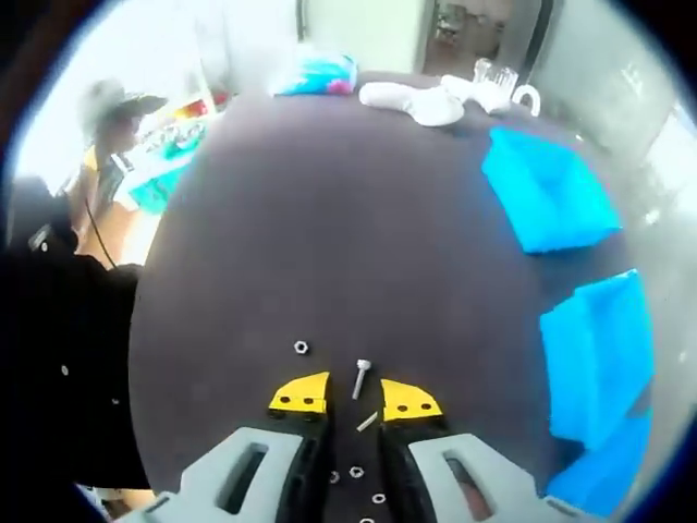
**how about the nut at x=301, y=348, is it farther than 26 centimeters from the camera
Yes or no?**
no

**Give me the range from the camera to the desk at x=327, y=218. Use centimetres.**
17.7 centimeters

**I'd like the distance from the camera to pixel x=224, y=259. Use centimetres.**
16.0 centimeters

**Does pixel x=502, y=165 appear closer to the camera than pixel x=345, y=116 in this picture? Yes or no?**
yes

**In this picture, how far from the camera is pixel x=361, y=234? Use centimetres.**
17.1 centimeters

**Going by depth from the camera, is pixel x=366, y=194 the nearer one relative to pixel x=251, y=309? Yes or no?**
no

